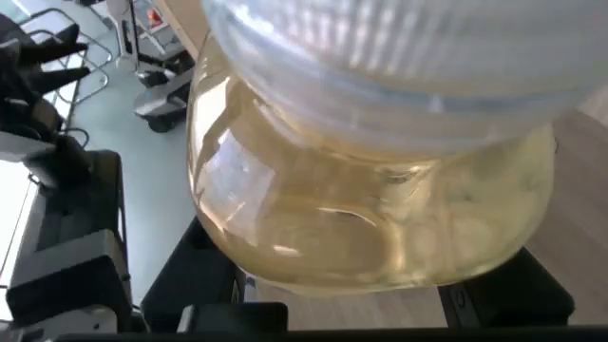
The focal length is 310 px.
Query: Tell me: the surface at (173, 94) or the surface at (101, 107), which is nearer the camera? Format: JSON
Result: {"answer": "surface at (173, 94)"}
Query: Tell me: the surface at (157, 161) or the surface at (38, 57), which is nearer the camera? Format: JSON
Result: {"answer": "surface at (38, 57)"}
Query: Tell me: the surface at (71, 222) or the surface at (164, 39), which is nearer the camera? Format: JSON
Result: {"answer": "surface at (71, 222)"}
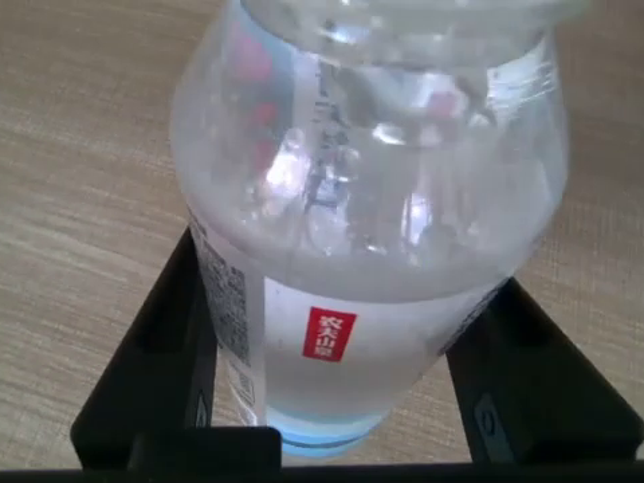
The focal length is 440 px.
Query: Tell me: the surface at (263, 236) or the surface at (71, 336), which is nearer the camera? Format: JSON
Result: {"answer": "surface at (263, 236)"}
Query: Tell me: the surface at (39, 283) or the surface at (130, 27), which is nearer the camera? Format: JSON
Result: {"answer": "surface at (39, 283)"}
Query: Tell me: the surface at (38, 212) or the surface at (47, 460), which is nearer the camera? Format: JSON
Result: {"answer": "surface at (47, 460)"}
